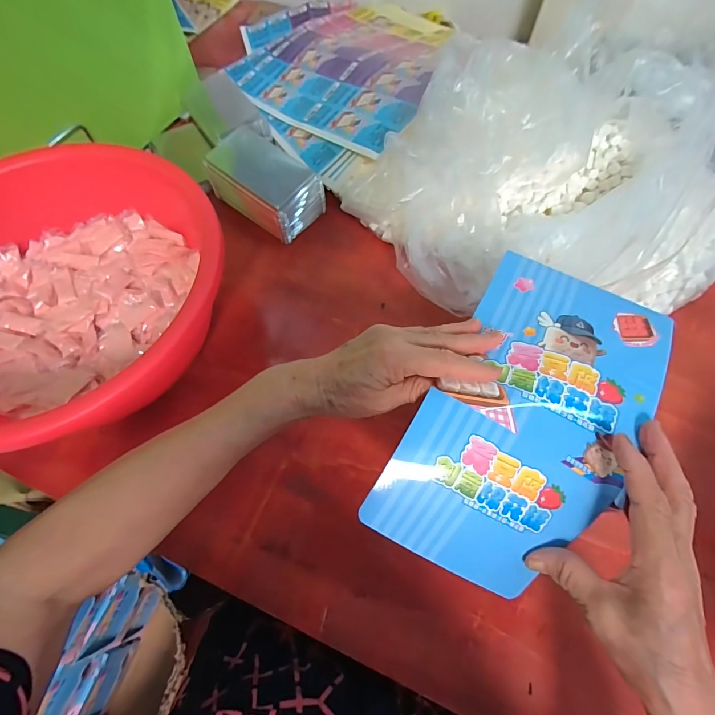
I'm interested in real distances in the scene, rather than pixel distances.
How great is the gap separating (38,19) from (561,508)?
25.68 inches

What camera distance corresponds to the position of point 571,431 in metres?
0.26

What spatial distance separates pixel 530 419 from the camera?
25.7 cm

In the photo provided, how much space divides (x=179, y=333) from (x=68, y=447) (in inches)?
8.05

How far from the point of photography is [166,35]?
0.51 metres

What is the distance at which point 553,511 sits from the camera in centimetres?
25.4

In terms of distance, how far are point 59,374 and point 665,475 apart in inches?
20.91

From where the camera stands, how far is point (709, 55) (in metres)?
0.43

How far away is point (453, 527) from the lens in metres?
0.26

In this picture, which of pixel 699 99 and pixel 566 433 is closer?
pixel 566 433

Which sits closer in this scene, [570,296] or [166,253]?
[570,296]

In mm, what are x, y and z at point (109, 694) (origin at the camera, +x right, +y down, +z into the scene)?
(-515, 699, 791)

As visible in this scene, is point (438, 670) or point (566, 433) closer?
point (566, 433)

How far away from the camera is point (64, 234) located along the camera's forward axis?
17.61 inches

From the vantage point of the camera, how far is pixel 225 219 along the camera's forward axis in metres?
0.51

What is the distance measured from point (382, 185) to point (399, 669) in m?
0.48

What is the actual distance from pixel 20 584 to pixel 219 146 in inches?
19.39

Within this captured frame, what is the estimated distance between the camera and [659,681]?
200 mm

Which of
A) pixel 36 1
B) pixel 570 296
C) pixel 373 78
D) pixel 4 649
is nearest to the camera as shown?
pixel 4 649

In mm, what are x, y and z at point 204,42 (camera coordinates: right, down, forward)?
(-270, -557, 673)

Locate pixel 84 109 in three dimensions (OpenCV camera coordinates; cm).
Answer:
(-33.1, -30.1, 46.2)

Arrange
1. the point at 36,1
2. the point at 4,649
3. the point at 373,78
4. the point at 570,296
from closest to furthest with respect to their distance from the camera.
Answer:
the point at 4,649
the point at 570,296
the point at 36,1
the point at 373,78

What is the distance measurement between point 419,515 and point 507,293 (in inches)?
7.56
